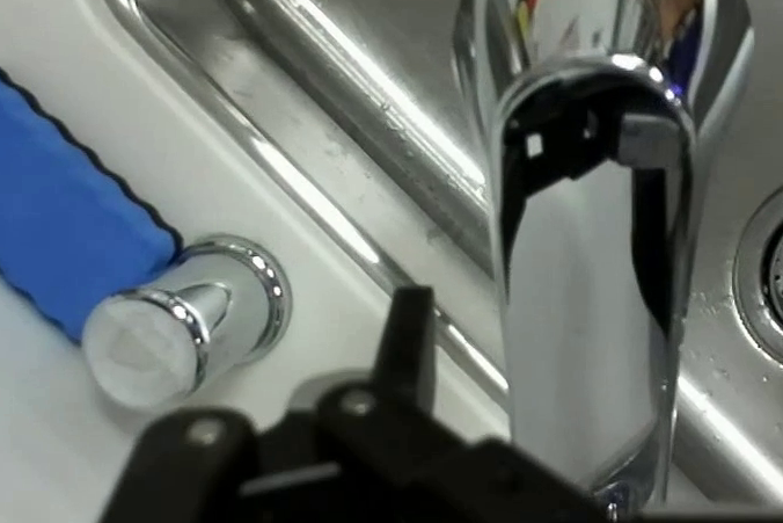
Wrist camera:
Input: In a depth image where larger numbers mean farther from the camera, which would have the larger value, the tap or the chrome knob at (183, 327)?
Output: the chrome knob
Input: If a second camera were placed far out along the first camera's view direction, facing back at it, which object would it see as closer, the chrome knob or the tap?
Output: the chrome knob
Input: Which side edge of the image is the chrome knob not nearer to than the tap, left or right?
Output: right
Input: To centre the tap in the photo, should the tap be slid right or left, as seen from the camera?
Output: left
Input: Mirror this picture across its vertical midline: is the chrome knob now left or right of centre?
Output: right
